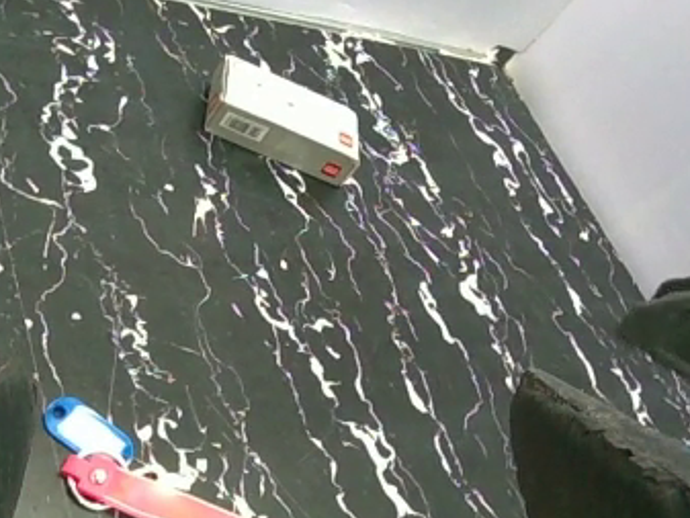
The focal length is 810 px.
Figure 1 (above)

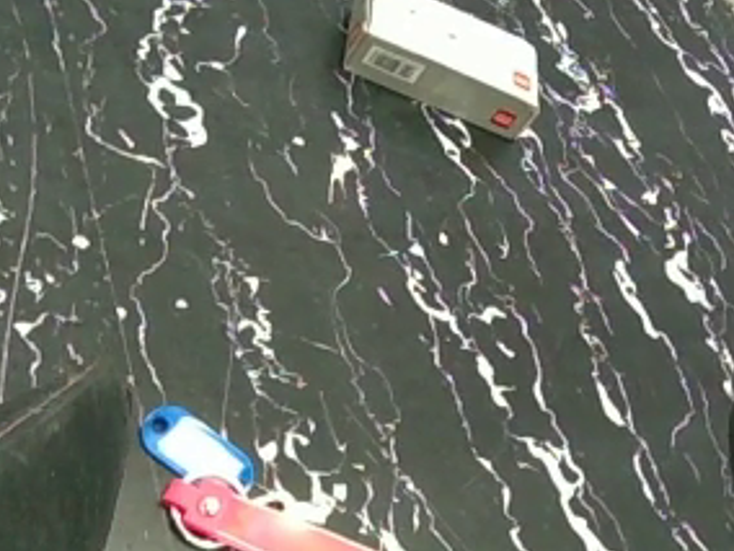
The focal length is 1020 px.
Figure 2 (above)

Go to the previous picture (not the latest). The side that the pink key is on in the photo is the left.
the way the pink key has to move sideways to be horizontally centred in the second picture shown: right.
